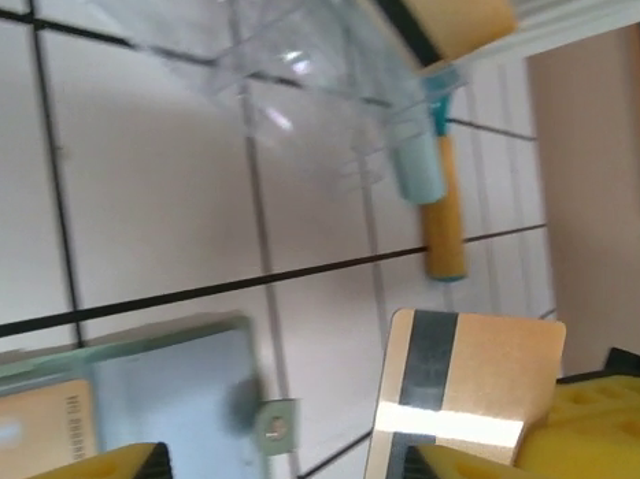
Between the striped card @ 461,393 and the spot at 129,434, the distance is 11.1cm.
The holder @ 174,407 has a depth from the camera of 19.2cm.
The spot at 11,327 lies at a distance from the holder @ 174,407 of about 6.3cm.
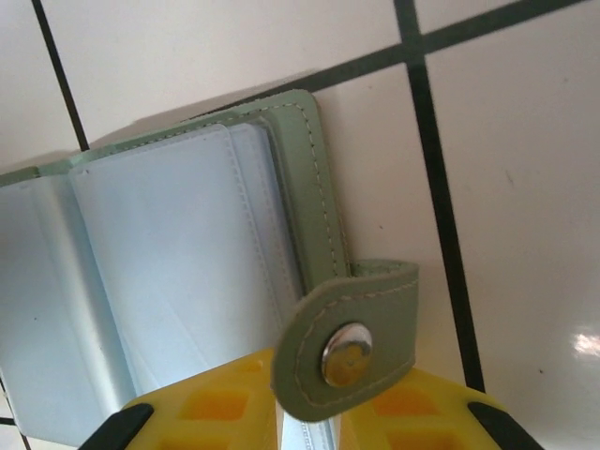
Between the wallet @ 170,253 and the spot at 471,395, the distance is 7.7cm.
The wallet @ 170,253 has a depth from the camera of 10.0cm.
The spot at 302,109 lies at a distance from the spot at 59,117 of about 8.3cm.
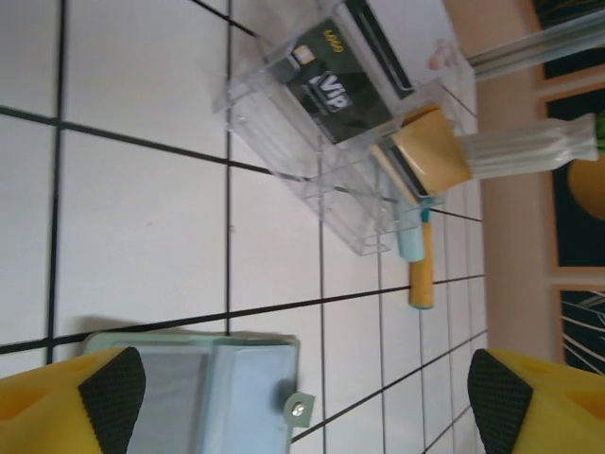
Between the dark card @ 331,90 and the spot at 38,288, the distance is 20.3cm.
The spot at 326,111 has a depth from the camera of 26.8cm.
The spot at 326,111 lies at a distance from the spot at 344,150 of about 4.1cm.
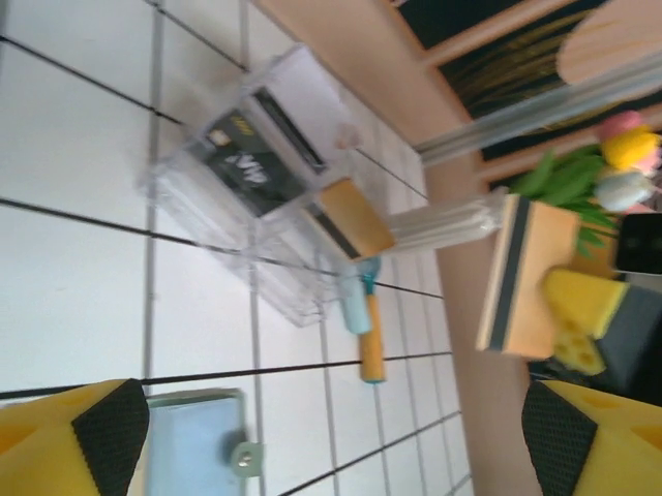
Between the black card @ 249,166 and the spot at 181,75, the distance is 11.2cm.
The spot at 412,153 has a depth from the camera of 80.1cm.
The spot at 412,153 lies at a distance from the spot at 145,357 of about 66.0cm.
